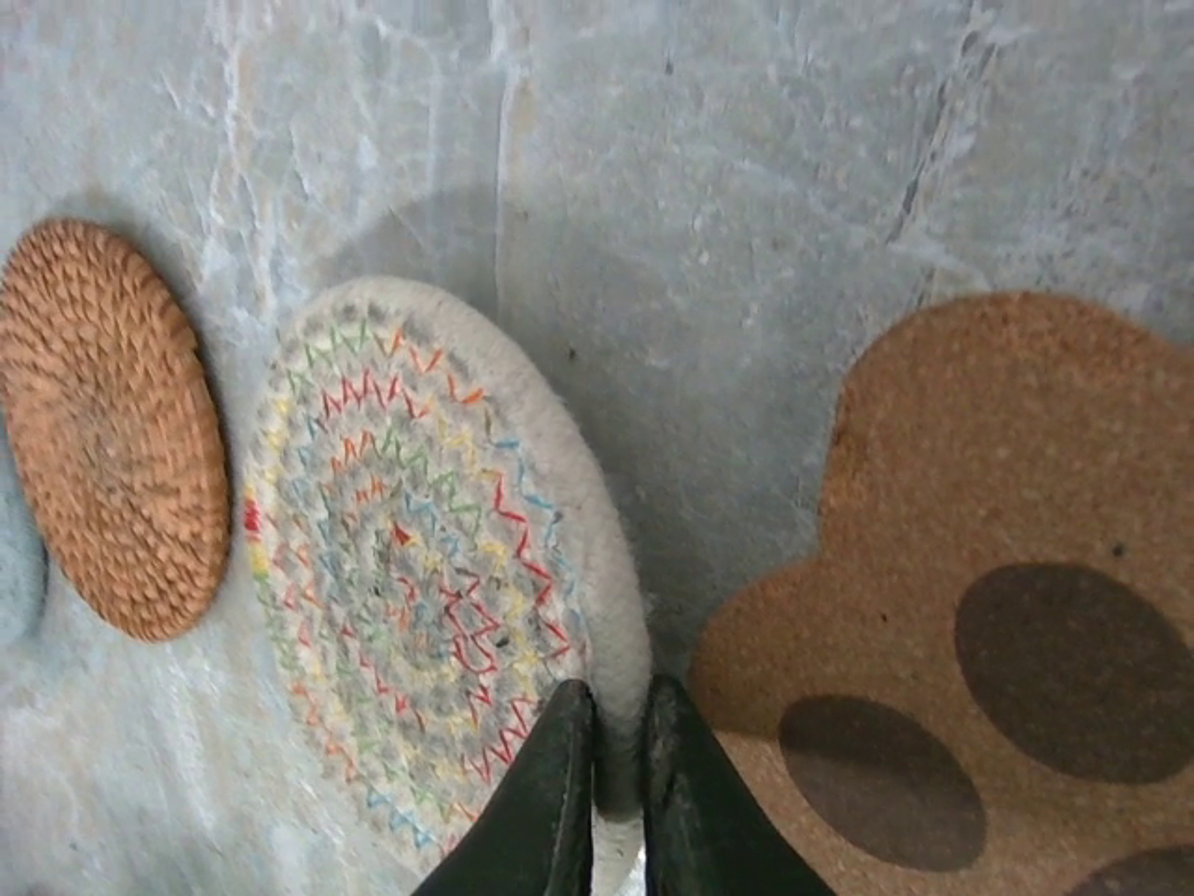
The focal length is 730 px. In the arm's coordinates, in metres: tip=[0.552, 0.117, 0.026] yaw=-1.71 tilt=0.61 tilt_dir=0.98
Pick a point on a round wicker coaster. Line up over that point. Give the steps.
Round wicker coaster: at (114, 430)
Going straight down, the gripper lands at: (619, 716)
Error right in the picture ≈ -0.150 m
Error up in the picture ≈ 0.023 m
Picture right, in the arm's axes = (cos(yaw), sin(yaw)) = (cos(-1.71), sin(-1.71)) = (-0.139, -0.990)
Picture up, in the arm's axes = (-sin(yaw), cos(yaw)) = (0.990, -0.139)
Move = error right × picture right + error up × picture up = -0.150 × (-0.139, -0.990) + 0.023 × (0.990, -0.139) = (0.044, 0.145) m
Target = tip + move = (0.552, 0.117) + (0.044, 0.145) = (0.596, 0.262) m
Length of the move = √(0.044² + 0.145²) = 0.152 m
Lined up before the move (within 0.02 m)? 0.152 ≥ 0.02, so no
